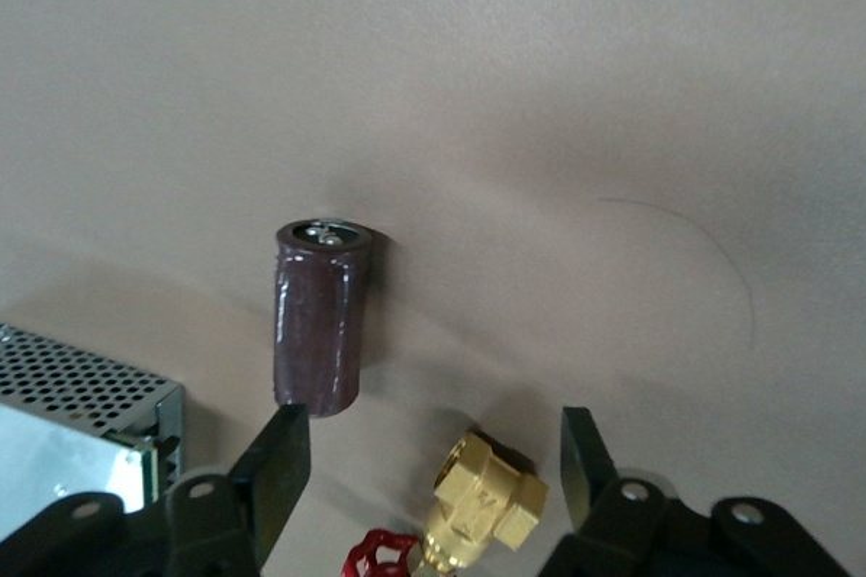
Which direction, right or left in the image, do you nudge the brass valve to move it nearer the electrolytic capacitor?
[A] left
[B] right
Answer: [A]
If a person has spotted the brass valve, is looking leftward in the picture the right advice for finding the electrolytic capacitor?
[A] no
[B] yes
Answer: [B]
